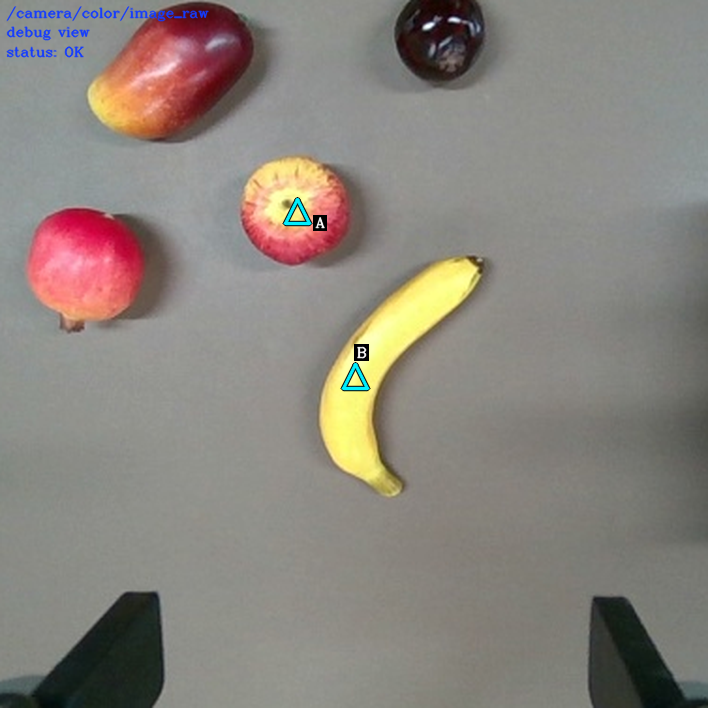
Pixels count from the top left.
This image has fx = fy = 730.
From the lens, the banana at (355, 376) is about 52.3cm away.
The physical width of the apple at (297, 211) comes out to 7.2cm.
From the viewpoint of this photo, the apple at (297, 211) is 48.2cm away.
